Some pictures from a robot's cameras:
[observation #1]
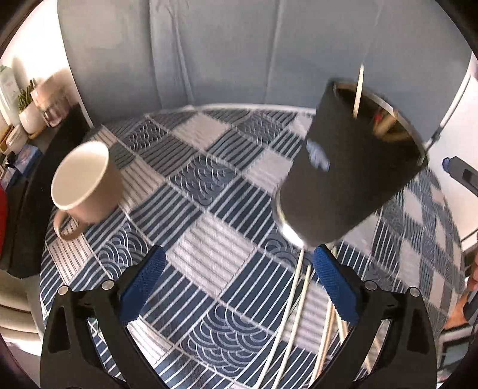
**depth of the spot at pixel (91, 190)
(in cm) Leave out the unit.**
14.3

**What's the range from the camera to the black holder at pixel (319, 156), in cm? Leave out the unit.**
13.0

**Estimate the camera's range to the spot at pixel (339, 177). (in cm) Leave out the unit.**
12.1

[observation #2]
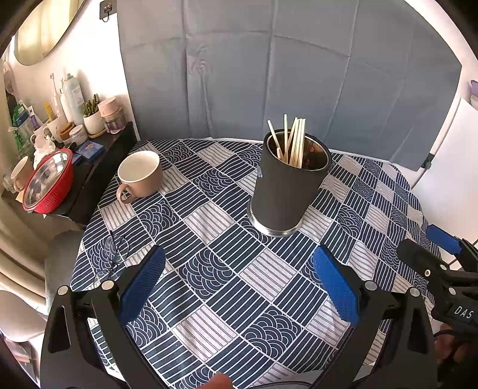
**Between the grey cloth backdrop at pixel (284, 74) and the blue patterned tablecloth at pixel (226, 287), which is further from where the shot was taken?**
grey cloth backdrop

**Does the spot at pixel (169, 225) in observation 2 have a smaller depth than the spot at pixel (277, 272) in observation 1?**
No.

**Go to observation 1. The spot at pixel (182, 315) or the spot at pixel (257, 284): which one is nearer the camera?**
spot at pixel (182, 315)

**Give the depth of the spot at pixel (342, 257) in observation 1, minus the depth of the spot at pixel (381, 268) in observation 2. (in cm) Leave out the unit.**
-8.3

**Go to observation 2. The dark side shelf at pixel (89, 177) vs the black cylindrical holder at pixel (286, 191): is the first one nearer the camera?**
No.

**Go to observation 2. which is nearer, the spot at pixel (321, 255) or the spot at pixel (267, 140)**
spot at pixel (321, 255)

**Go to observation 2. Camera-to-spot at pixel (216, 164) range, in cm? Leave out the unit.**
45.4

